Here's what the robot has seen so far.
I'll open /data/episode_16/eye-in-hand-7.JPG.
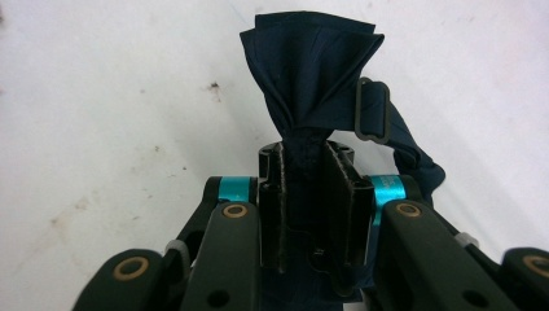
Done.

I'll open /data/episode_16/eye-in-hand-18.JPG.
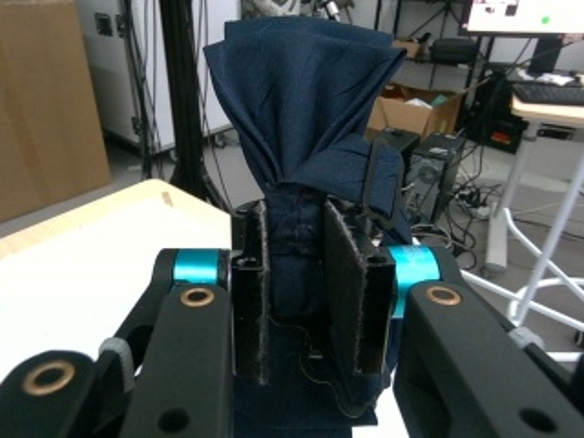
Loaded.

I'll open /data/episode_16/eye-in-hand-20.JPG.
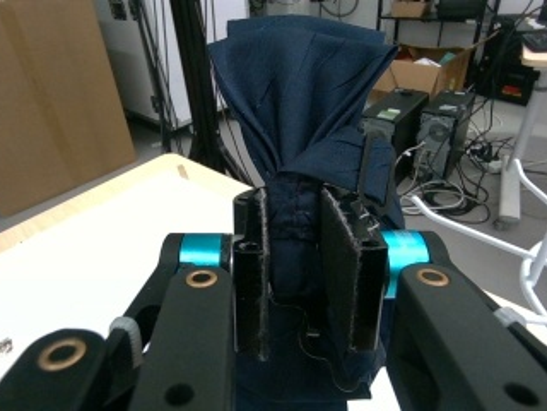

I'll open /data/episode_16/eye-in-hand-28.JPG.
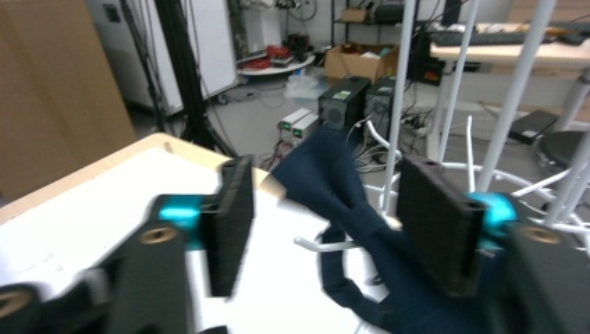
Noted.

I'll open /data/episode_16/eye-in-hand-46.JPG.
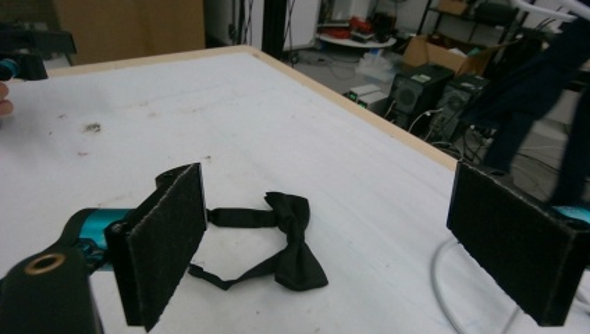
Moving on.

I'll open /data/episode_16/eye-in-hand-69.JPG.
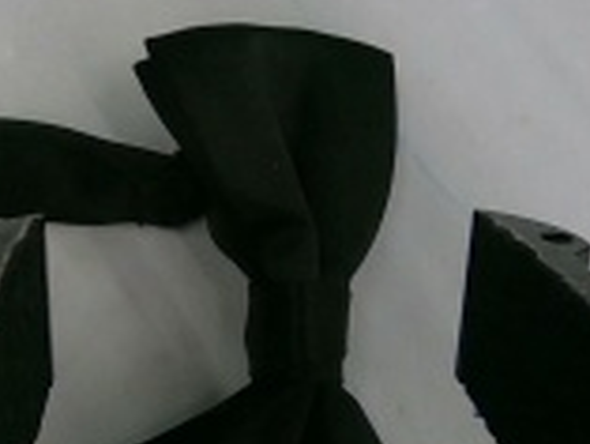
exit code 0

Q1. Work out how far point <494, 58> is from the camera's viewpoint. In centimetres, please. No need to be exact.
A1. 17

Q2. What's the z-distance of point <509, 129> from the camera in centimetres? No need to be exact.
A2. 16

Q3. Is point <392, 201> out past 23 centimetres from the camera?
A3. No.

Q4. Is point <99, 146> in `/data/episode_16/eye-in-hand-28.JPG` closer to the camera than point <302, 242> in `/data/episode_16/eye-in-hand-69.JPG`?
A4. No.

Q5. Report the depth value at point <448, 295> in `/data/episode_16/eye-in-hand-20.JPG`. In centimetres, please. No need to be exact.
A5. 7

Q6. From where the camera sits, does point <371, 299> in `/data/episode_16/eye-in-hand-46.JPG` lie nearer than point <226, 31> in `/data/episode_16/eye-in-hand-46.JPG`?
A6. Yes.

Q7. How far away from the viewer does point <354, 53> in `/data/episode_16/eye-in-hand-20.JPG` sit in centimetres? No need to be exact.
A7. 9

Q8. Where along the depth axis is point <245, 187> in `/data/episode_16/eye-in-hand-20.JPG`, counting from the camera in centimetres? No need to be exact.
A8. 64

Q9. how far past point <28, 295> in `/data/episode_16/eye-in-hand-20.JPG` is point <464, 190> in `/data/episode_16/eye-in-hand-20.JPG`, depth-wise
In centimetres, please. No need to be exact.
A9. 121

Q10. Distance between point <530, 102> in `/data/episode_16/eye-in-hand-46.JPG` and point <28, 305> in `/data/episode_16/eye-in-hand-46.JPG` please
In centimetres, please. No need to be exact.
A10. 21

